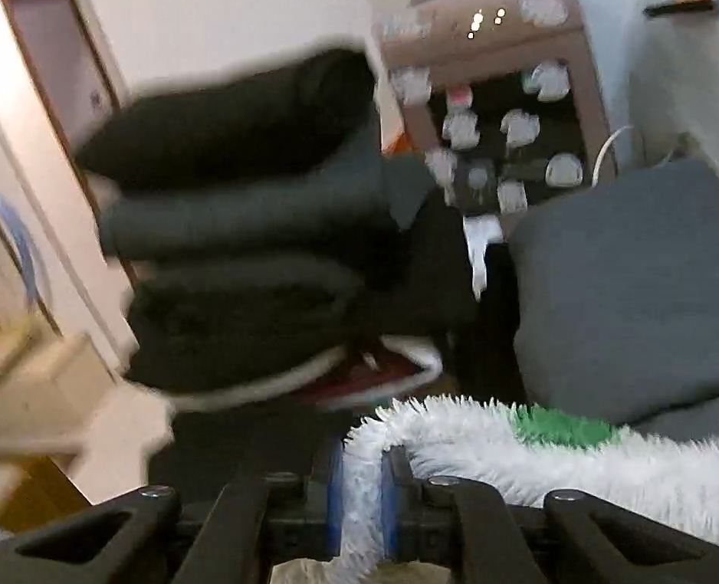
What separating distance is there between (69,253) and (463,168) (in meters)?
2.229

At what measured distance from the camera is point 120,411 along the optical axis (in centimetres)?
239.5

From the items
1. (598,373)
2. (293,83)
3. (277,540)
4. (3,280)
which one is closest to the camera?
(277,540)

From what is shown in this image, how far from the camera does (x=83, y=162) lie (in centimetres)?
35.0

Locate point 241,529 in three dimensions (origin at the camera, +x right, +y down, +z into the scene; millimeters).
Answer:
(-17, 34, 77)

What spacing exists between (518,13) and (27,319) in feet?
8.917

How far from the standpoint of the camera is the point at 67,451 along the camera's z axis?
2242mm

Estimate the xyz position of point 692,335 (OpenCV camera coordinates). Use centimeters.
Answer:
(14.0, 1.7, 21.2)

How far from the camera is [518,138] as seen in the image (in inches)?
28.45

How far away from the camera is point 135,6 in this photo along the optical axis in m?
0.931

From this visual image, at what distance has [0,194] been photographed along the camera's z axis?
2245 mm

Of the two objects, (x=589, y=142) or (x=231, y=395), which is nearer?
(x=231, y=395)

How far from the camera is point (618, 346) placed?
0.227 m

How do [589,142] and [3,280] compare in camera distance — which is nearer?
[589,142]

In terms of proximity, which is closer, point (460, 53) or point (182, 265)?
point (182, 265)

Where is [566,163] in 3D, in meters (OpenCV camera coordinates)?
(0.278, -0.174, 0.722)

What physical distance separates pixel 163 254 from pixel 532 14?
0.543 metres

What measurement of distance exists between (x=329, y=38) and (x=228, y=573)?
967 millimetres

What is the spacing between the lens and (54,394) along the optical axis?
231.2 centimetres

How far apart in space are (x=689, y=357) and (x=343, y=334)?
0.215 metres

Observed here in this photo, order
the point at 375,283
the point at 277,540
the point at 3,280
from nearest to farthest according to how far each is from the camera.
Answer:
the point at 277,540, the point at 375,283, the point at 3,280

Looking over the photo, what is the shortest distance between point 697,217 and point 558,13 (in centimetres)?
43.6

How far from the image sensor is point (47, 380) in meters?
2.285
